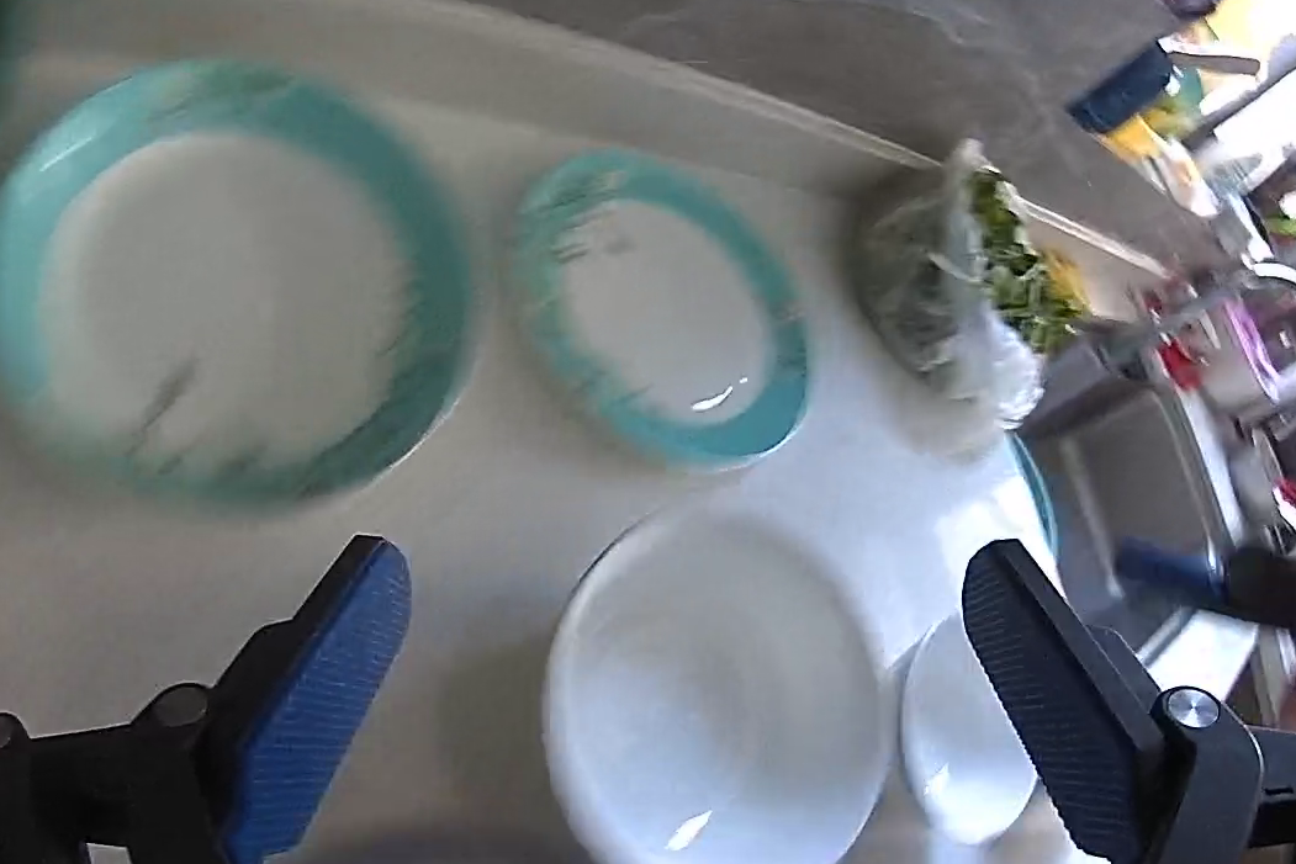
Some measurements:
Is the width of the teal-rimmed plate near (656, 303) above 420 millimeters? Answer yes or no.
No.
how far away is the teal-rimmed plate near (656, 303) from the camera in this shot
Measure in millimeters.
445 millimeters.
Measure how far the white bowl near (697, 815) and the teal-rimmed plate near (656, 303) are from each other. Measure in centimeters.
27.9 centimeters.
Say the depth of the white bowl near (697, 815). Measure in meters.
0.298 meters.
